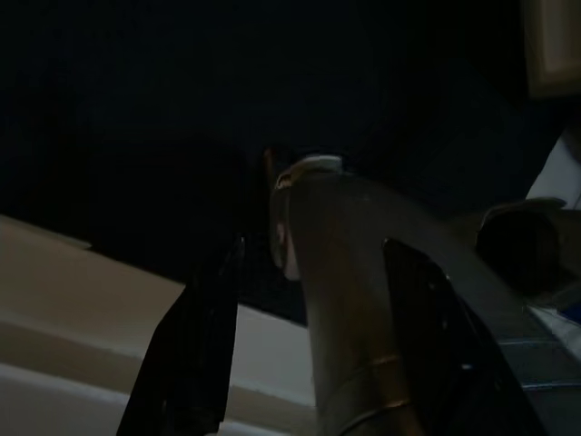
point column 298, row 20 distance to camera: 36.4 centimeters.
point column 146, row 36 distance to camera: 32.4 centimeters.
point column 221, row 64 distance to camera: 34.9 centimeters.
point column 225, row 226 distance to camera: 37.6 centimeters.
point column 218, row 29 distance to camera: 34.1 centimeters.
point column 123, row 347 distance to camera: 34.8 centimeters.
